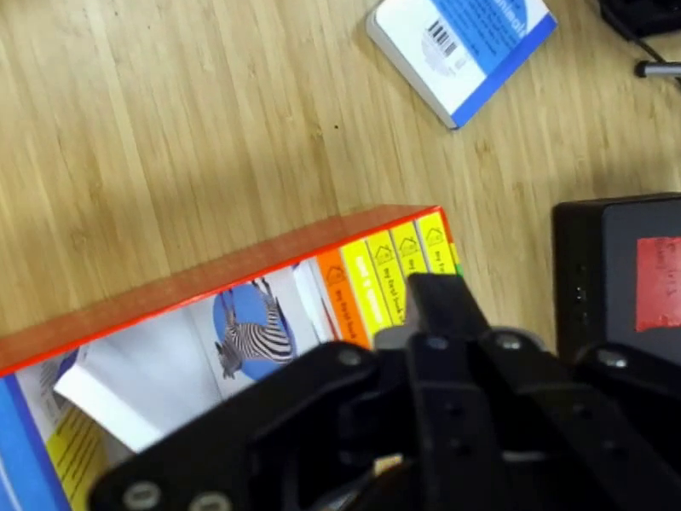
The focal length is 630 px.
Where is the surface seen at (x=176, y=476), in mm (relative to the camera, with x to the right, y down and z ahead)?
(-23, 31, 89)

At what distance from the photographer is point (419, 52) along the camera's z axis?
1.201ft

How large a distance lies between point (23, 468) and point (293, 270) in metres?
0.136

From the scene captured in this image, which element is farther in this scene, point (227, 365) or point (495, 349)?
point (227, 365)

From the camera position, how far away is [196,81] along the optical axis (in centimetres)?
34.0

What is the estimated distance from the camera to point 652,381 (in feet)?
0.376

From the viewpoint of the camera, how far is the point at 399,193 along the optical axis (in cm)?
38.7

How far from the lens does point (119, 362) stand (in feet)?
0.994

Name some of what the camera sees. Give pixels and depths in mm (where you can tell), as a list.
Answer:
- tilted white book (149, 380)
- white zebra-cover book (255, 330): 318 mm
- table (123, 100): 329 mm
- blue circle (456, 23): 372 mm

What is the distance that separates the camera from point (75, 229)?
329 mm

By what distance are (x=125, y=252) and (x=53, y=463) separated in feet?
0.391

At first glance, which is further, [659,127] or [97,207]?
[659,127]

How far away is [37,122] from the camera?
0.316 metres

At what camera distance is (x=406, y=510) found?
8.6 cm

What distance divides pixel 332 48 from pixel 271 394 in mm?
294

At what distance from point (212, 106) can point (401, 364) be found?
255 millimetres

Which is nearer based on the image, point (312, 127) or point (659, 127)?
point (312, 127)

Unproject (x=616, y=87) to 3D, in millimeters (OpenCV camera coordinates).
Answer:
(191, -116, 434)
